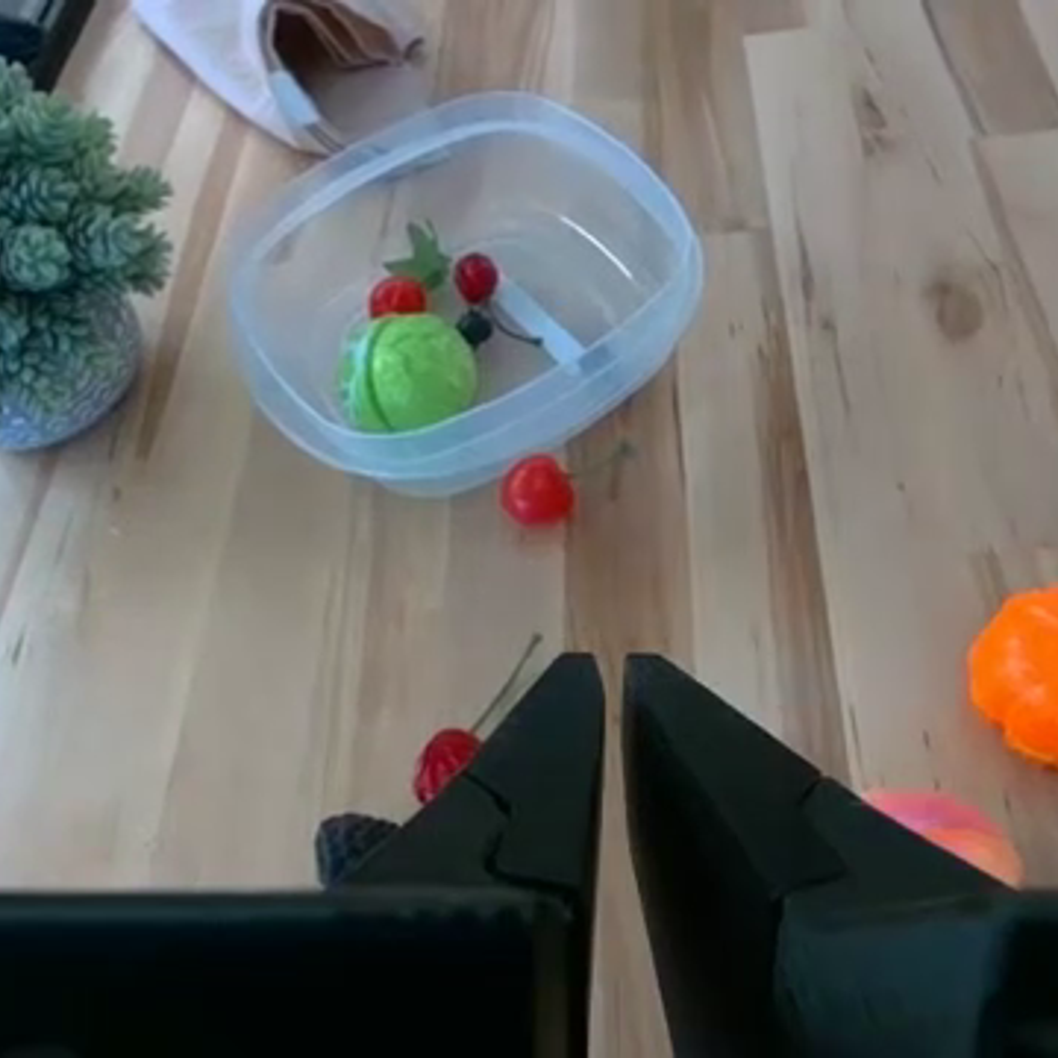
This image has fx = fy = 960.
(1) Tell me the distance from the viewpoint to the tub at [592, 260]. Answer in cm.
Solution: About 42cm.
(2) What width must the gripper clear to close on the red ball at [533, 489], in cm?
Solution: 3cm
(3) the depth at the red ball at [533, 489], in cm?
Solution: Around 34cm.
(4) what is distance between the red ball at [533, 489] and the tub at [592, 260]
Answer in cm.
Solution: Straight line: 13cm.
